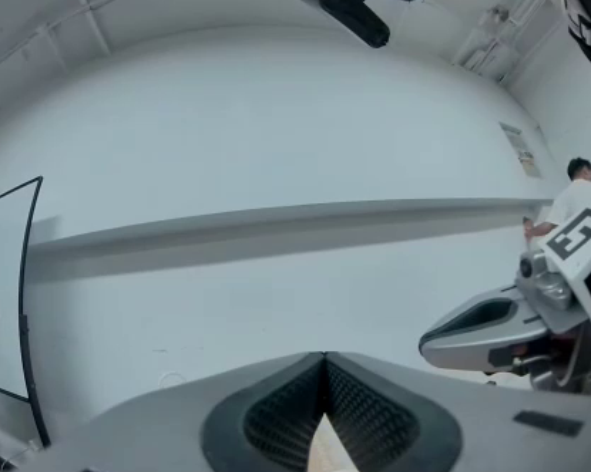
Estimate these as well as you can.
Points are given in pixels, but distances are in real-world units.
Straight-line distance, the point at (222, 194) to the point at (315, 98): 70 centimetres.
The distance between the lens and the point at (222, 194) is 81 centimetres.
When the point at (415, 211) and the point at (262, 357) are compared by distance to the camera, the closer is the point at (262, 357).
Looking at the point at (284, 212) and the point at (315, 98), the camera sits closer to the point at (284, 212).
